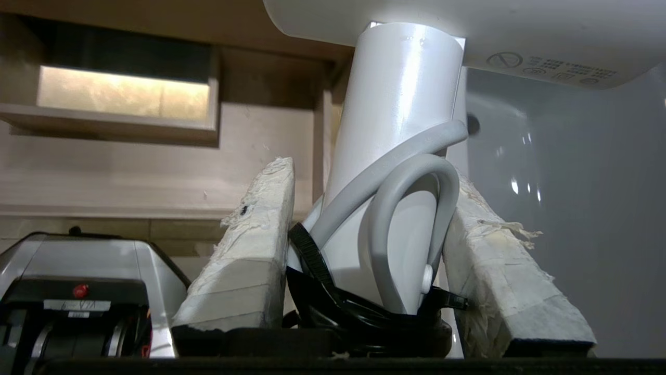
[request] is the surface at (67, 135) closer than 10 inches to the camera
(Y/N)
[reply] N.
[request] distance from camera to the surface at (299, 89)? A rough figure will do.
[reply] It's about 32 inches away.
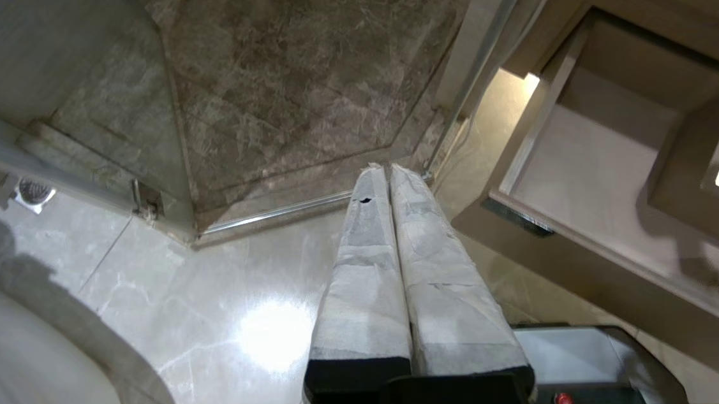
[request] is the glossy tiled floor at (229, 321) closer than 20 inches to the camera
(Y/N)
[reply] N.
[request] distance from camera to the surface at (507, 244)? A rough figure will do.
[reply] It's about 25 inches away.
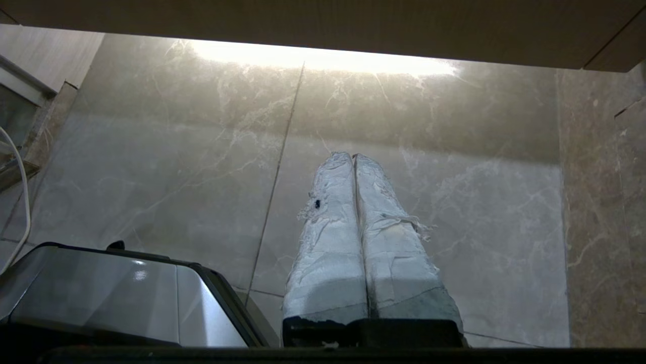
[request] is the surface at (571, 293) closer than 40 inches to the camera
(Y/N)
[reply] Y.
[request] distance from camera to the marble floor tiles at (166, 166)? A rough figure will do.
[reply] It's about 25 inches away.
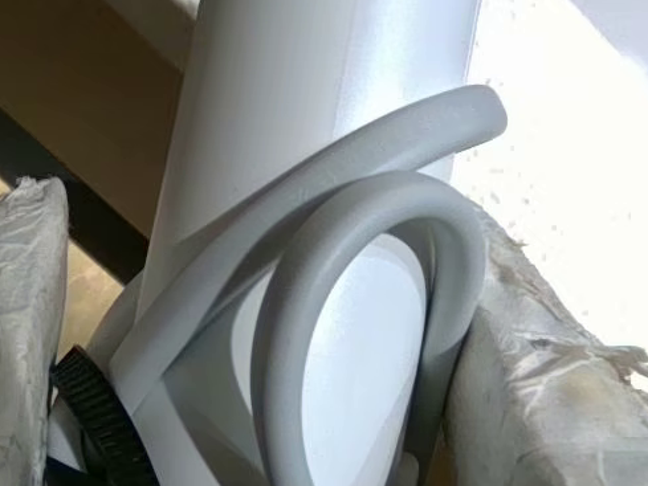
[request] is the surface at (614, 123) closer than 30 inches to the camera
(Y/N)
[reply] Y.
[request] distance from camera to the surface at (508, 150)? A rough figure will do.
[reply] It's about 14 inches away.
